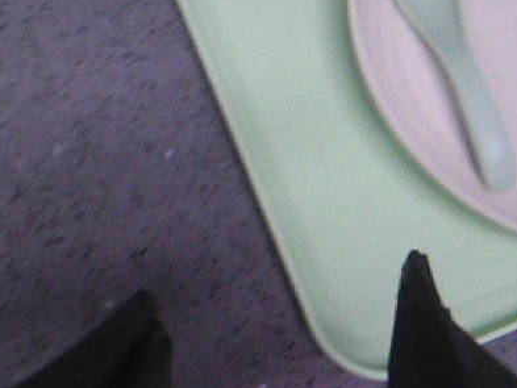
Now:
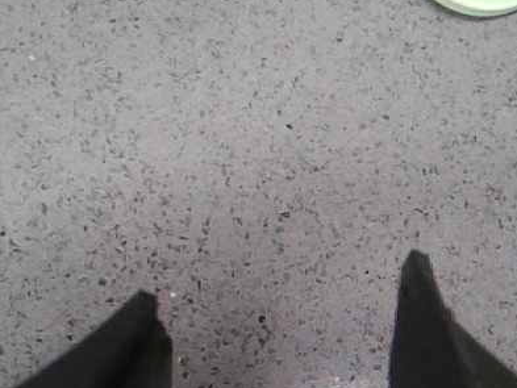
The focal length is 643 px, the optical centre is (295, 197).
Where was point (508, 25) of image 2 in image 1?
hidden
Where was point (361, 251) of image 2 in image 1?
out of view
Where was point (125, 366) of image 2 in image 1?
on the gripper
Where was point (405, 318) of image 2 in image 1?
on the gripper
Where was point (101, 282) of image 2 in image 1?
out of view
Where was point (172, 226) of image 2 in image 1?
out of view
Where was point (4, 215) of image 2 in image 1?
out of view
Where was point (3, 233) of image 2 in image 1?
out of view
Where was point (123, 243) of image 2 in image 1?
out of view
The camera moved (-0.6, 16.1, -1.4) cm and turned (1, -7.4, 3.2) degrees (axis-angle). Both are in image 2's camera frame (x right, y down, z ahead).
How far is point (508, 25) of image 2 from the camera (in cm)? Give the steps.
Match in image 1: hidden, so can't triangulate
Depth by eye ≈ 29.2 cm
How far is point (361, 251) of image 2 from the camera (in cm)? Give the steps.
Match in image 1: out of view, so can't triangulate
Depth by eye ≈ 25.3 cm
